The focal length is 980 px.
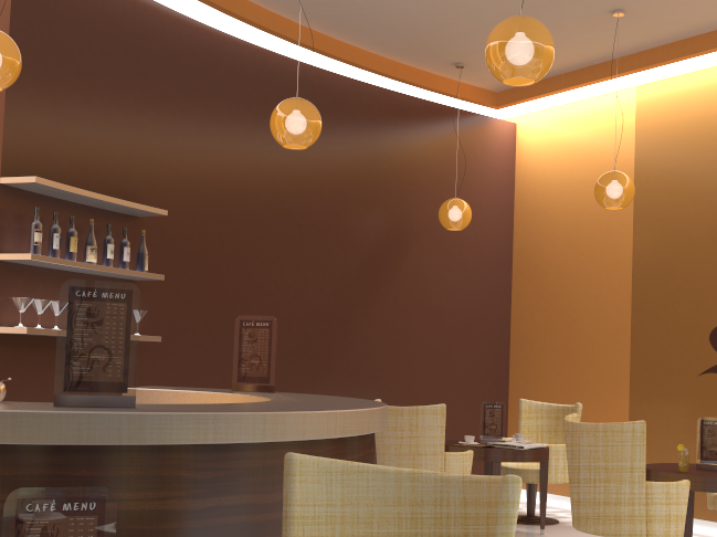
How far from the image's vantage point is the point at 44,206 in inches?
241

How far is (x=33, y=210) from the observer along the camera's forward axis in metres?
6.04

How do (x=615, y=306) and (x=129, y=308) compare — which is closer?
(x=129, y=308)

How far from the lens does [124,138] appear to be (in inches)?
268

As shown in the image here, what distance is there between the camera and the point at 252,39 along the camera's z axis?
8.08 m

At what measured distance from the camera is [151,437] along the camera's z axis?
303 cm

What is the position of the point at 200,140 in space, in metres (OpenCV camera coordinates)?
(-1.19, -0.96, 7.46)

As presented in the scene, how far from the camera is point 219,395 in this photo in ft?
16.5

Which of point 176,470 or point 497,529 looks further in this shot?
point 176,470

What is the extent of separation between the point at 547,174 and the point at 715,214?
2.00 m

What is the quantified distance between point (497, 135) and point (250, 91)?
3.03m

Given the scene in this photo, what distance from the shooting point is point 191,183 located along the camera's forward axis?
7374 mm

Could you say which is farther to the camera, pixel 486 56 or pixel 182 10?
pixel 182 10

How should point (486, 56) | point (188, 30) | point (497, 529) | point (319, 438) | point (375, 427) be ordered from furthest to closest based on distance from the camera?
point (188, 30)
point (486, 56)
point (375, 427)
point (319, 438)
point (497, 529)

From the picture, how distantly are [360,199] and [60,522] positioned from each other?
23.0ft

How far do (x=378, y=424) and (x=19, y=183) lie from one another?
297 cm

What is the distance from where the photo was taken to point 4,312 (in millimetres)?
5797

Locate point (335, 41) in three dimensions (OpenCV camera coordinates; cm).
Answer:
(-19, -191, 835)

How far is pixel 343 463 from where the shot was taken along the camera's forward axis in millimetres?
2754

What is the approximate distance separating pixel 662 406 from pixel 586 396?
2.81 ft

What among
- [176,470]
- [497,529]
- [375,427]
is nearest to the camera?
[497,529]

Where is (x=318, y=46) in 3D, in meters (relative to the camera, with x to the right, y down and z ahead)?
(-0.33, -1.83, 8.20)

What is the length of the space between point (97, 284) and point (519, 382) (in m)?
7.00
